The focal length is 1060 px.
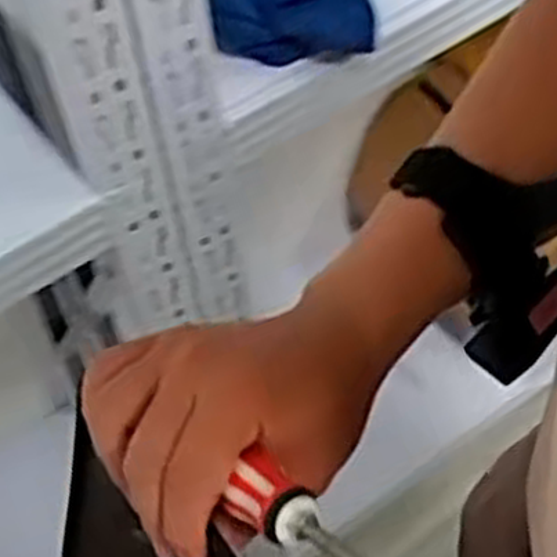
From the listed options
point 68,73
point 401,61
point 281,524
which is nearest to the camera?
point 281,524

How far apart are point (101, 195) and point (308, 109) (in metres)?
0.178

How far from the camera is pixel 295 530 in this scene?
391mm

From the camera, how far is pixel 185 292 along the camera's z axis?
0.868 metres

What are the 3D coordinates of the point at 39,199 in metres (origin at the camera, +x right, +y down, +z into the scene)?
(-0.169, -0.054, 0.786)

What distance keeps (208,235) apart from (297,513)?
1.569ft

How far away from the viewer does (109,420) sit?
1.441ft

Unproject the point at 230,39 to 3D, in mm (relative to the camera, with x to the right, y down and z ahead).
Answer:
(-34, -171, 805)

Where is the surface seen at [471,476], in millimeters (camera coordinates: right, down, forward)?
(300, 306, 1611)

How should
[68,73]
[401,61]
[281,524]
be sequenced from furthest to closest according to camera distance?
[401,61] → [68,73] → [281,524]

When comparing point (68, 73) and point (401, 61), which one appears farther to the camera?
point (401, 61)

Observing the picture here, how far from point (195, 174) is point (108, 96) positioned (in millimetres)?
112

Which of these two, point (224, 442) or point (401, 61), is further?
point (401, 61)

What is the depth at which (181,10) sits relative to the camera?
69.8cm

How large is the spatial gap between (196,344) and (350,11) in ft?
1.440

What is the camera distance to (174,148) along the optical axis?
76.6 cm

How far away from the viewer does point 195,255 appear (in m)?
0.854

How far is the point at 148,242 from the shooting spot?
819mm

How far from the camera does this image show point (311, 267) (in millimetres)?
1687

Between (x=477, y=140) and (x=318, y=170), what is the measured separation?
101.8 centimetres

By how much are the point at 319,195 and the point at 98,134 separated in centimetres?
91.0

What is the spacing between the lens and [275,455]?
42.4 centimetres
